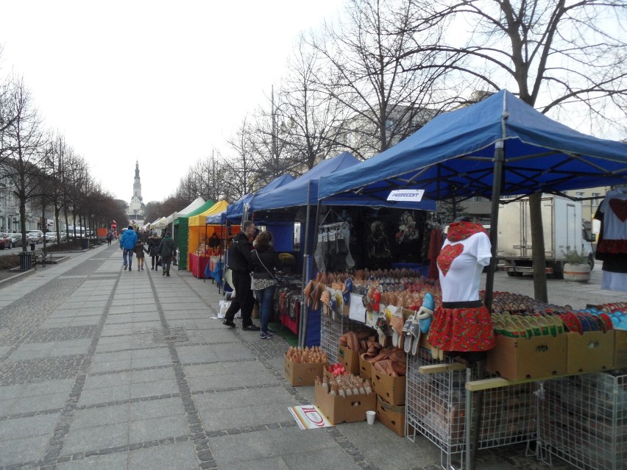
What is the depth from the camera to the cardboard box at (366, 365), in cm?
462.7
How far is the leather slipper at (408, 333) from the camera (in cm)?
377.9
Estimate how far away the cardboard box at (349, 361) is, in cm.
489.8
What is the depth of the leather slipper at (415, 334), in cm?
365.0
